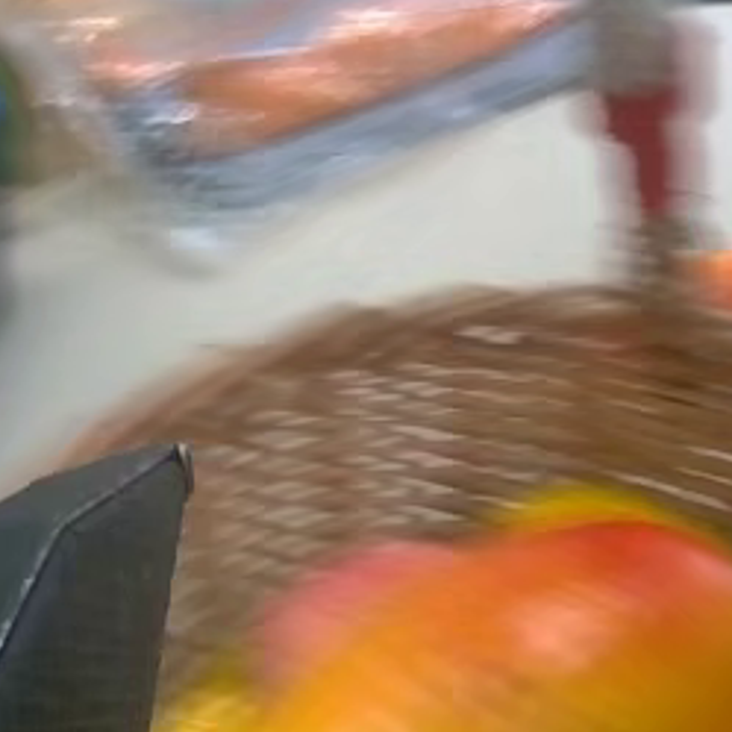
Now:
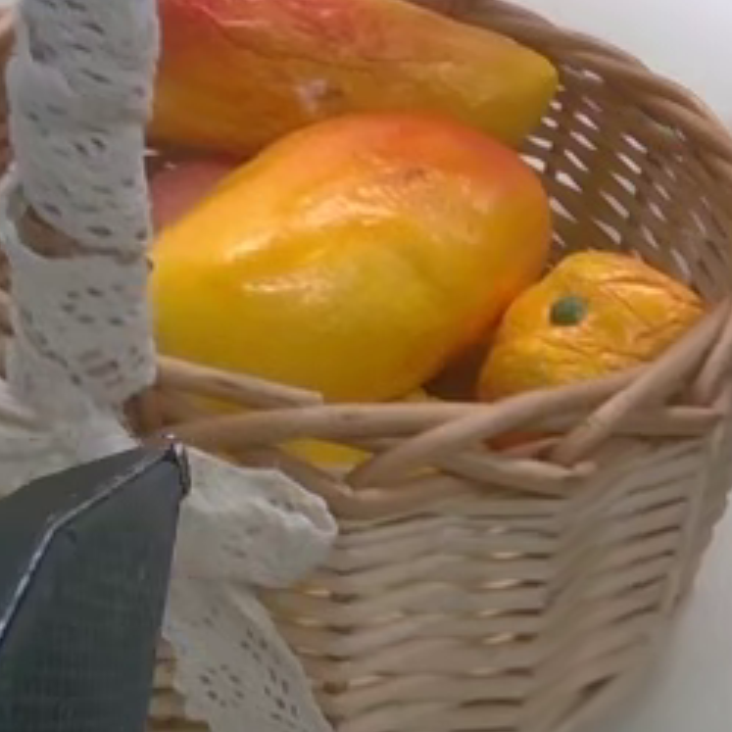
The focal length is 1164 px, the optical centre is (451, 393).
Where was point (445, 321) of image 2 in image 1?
out of view
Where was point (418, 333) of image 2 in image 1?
out of view
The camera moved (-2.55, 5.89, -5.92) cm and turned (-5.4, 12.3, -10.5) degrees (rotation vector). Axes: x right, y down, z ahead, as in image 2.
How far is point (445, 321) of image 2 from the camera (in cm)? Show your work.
Match in image 1: out of view, so can't triangulate
Estimated depth ≈ 22.8 cm
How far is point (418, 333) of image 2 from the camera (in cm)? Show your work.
Match in image 1: out of view, so can't triangulate
Estimated depth ≈ 22.4 cm
